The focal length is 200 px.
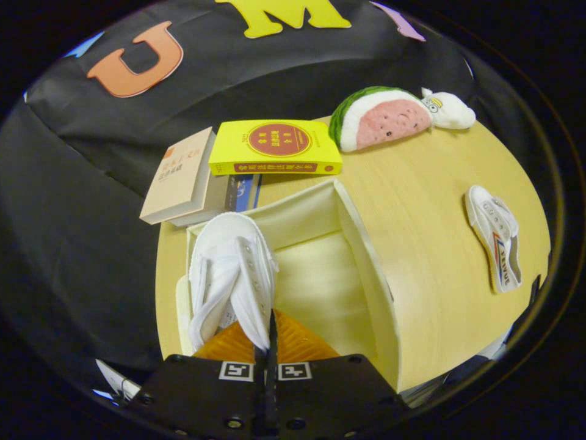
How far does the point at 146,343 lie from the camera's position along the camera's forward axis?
0.499 meters

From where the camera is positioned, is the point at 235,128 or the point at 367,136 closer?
the point at 367,136

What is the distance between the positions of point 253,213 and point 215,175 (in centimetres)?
22.2

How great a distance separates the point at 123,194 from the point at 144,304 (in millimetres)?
556

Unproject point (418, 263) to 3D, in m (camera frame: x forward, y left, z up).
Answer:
(0.274, -0.214, -0.080)

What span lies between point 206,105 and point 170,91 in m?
0.145

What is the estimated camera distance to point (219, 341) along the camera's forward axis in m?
0.086

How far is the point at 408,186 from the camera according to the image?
35.0 cm

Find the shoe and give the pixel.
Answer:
[233, 275]

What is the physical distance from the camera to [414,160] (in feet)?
1.236

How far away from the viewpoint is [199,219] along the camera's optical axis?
365 millimetres

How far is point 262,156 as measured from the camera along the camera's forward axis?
0.355m

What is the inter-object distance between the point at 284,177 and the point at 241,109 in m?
0.352

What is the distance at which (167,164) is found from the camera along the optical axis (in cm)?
41.6

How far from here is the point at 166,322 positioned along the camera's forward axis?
1.090ft

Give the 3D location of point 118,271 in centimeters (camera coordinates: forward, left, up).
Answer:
(52.2, 68.5, -23.6)

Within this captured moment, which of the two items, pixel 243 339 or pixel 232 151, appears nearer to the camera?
pixel 243 339

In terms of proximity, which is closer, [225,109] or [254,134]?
[254,134]
